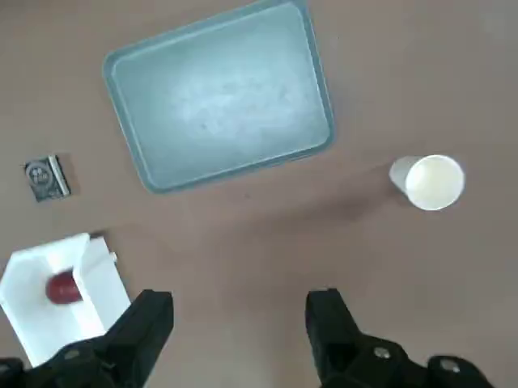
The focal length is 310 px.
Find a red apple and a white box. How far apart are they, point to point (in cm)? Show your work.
Red apple: at (62, 288), depth ≈ 54.9 cm
White box: at (48, 315), depth ≈ 58.5 cm
Difference across the image ≈ 7.8 cm
Depth difference = 58.5 − 54.9 = 3.6 cm
Straight-line distance = √(difference across the image² + depth difference²) = √(7.8² + 3.6²) = 8.6 cm
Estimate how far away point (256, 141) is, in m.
0.538
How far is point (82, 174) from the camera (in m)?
0.573
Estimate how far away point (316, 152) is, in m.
0.537
